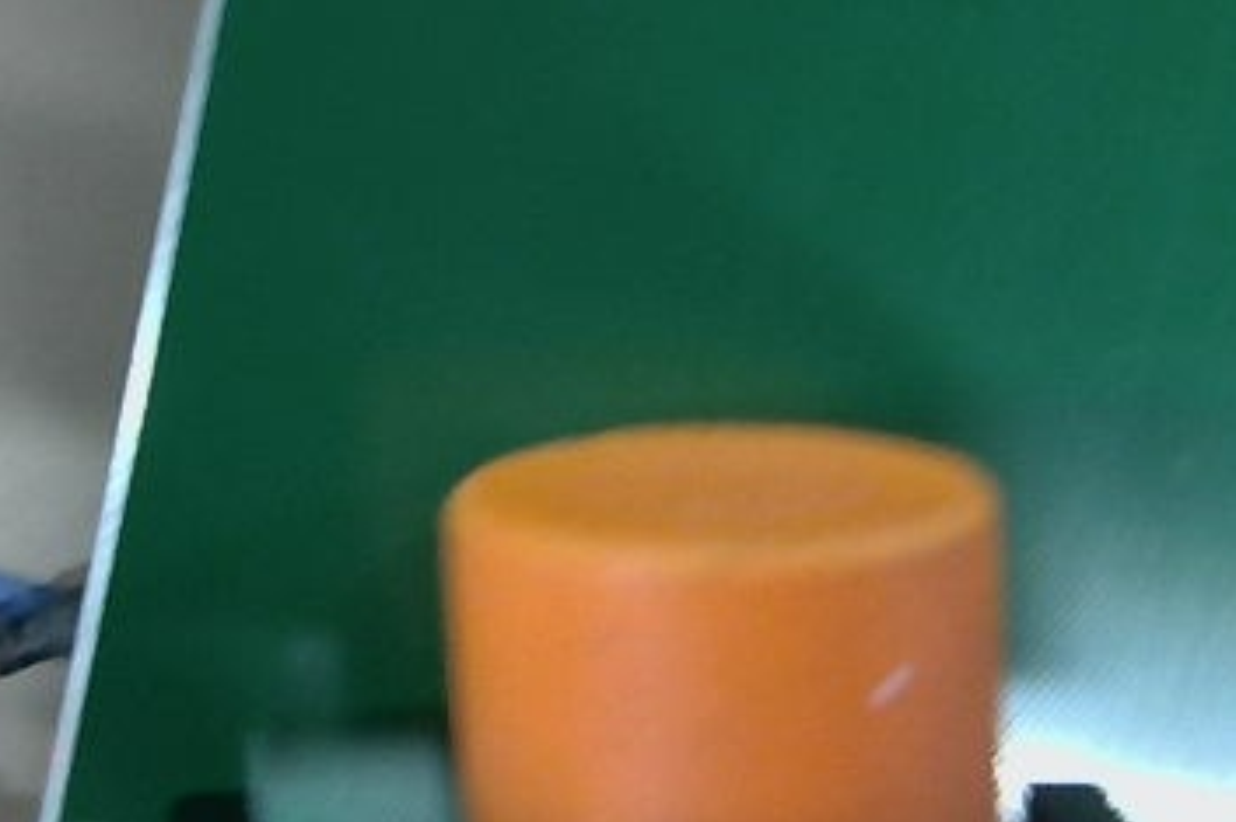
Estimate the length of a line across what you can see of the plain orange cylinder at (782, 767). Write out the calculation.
True span ≈ 4.3 cm
Opposite edges: (462, 775), (987, 762)
Span in pixels = √((987 − 462)² + (775 − 762)²) = 525 px
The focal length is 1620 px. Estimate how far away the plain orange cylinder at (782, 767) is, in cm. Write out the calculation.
Distance = focal length × true span ÷ span in pixels = 1620 × 4.3 ÷ 525 = 13.3 cm
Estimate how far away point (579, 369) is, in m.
0.151
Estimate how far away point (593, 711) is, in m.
0.125
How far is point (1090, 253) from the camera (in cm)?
15.4
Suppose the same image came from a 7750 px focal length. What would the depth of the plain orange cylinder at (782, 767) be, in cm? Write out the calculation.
Distance = focal length × true span ÷ span in pixels = 7750 × 4.3 ÷ 525 = 63.5 cm
